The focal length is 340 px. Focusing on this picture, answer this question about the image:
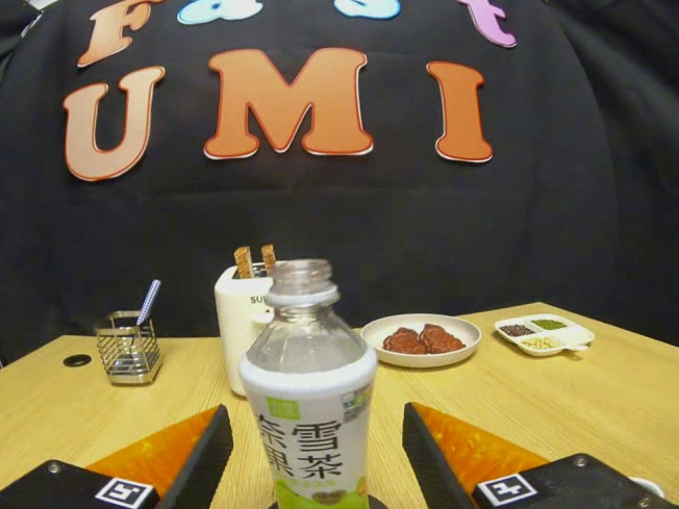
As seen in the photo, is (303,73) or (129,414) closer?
(129,414)

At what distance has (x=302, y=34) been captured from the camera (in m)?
0.60

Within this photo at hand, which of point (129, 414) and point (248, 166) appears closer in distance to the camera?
point (129, 414)

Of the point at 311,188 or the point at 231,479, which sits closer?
the point at 231,479

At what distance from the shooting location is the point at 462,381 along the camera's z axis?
33.4 cm

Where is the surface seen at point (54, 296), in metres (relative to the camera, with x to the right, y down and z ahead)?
(-0.630, 0.099, 0.559)

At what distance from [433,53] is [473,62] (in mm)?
113

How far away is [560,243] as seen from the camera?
2.456ft

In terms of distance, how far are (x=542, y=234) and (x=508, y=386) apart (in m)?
0.57

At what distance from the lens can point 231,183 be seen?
59.6 cm

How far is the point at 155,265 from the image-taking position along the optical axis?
1.939 ft

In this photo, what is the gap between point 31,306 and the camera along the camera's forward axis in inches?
21.06

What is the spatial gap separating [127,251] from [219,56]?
0.50 metres

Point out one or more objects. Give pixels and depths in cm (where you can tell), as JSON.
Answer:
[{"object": "pale wooden table", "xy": [611, 401]}, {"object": "green-and-white label", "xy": [315, 422]}, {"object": "small divided dish", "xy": [545, 333], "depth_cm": 44.1}, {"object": "white toaster", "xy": [241, 328], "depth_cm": 33.7}, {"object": "wire holder", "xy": [128, 349]}]

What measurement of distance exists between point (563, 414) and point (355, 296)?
1.498 feet

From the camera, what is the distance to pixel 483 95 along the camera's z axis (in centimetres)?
68.6

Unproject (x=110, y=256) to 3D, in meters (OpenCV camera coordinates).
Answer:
(-0.457, 0.000, 0.577)

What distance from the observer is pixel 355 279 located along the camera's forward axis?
646mm
